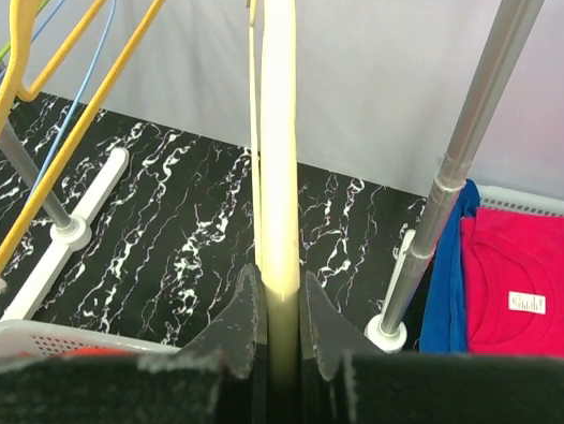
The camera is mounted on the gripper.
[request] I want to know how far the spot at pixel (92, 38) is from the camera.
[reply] around 74.0 centimetres
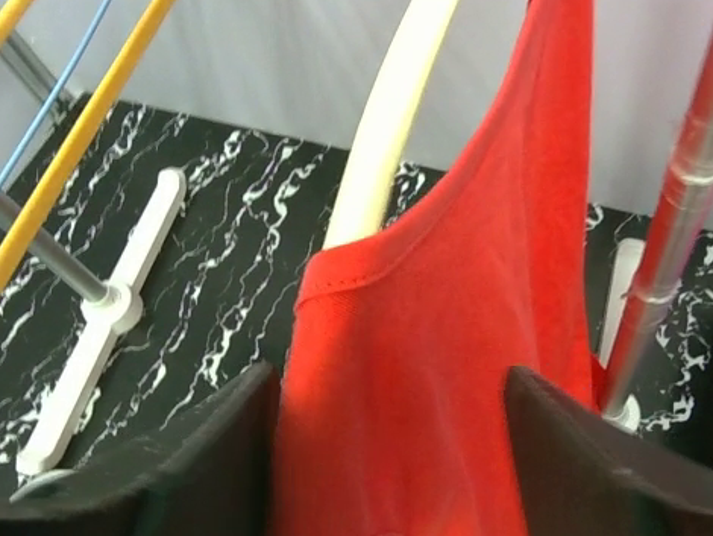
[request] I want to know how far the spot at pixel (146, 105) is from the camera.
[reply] around 85.5 centimetres
